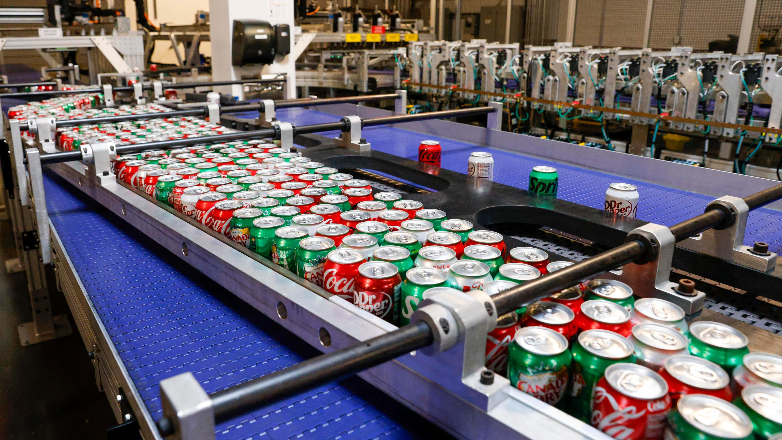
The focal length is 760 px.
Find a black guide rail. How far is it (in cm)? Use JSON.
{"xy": [263, 132], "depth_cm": 155.9}
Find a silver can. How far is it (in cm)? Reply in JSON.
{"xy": [657, 344], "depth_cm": 68.4}
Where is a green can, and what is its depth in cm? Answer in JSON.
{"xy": [593, 366], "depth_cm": 66.2}
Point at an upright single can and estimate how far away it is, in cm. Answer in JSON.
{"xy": [539, 363], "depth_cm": 66.6}
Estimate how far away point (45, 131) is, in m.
1.749
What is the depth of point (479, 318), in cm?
65.0
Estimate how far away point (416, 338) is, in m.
0.638
